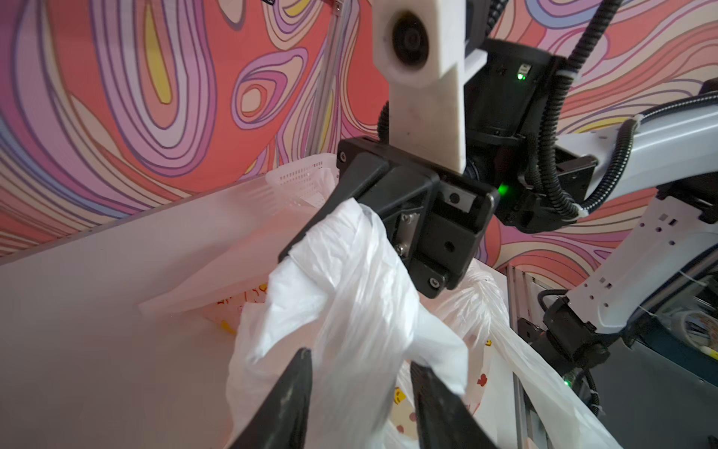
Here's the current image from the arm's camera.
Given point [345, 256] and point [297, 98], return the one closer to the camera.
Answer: Point [345, 256]
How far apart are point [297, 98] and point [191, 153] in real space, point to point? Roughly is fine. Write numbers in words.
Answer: Thirty-four centimetres
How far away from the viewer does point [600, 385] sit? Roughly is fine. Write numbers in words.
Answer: Forty-nine centimetres
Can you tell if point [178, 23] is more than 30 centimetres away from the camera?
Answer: Yes
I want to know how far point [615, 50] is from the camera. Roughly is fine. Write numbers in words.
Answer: Forty-nine centimetres
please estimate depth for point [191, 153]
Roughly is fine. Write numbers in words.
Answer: Fifty-four centimetres
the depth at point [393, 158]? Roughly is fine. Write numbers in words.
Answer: Fourteen centimetres
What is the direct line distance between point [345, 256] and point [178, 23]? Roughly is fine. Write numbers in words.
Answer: Fifty-five centimetres
